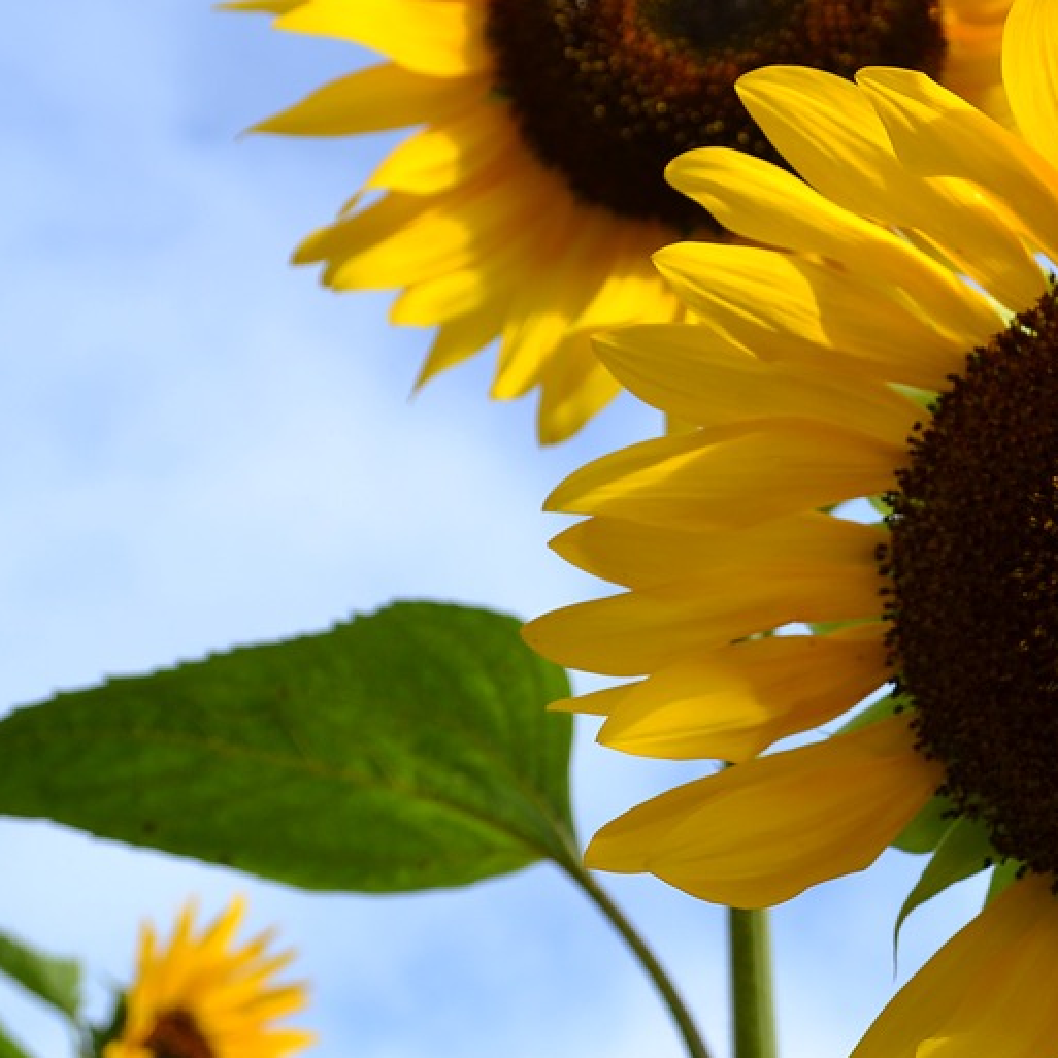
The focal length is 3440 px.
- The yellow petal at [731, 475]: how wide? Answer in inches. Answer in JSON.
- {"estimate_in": 0.6}
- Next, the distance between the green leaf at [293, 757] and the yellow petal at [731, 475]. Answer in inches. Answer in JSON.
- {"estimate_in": 4.9}
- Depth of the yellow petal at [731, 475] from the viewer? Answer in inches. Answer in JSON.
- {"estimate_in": 19.6}
